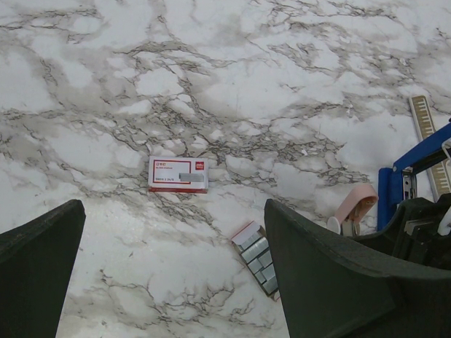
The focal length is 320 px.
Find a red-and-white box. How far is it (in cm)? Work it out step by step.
Location: (178, 173)
Opposite edges: (149, 174), (208, 175)
Apparent span = sqrt((208 - 149)^2 + (175 - 174)^2) = 59 px
Real span ≈ 6.7 cm
Depth = focal length * real span / apparent span = 320 * 6.7 / 59 = 36.3 cm
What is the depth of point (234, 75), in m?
0.41
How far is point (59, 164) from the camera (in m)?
0.37
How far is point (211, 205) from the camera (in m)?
0.37
